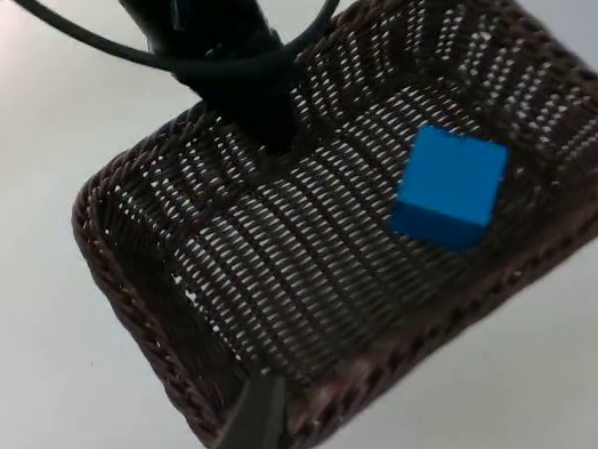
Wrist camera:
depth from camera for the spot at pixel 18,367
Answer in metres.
around 0.529 m

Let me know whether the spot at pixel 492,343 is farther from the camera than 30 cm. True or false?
true

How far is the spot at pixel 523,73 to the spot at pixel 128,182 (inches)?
around 11.3 in

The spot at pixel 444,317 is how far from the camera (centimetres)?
around 37.3 cm

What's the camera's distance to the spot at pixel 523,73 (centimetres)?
around 49.9 cm

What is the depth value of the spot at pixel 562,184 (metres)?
around 0.478 m

